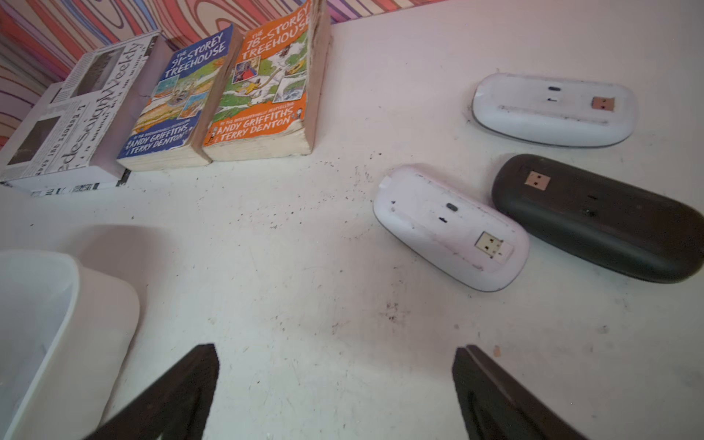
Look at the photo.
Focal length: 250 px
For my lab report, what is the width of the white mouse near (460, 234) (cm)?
5 centimetres
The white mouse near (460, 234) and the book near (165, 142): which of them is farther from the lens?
the book
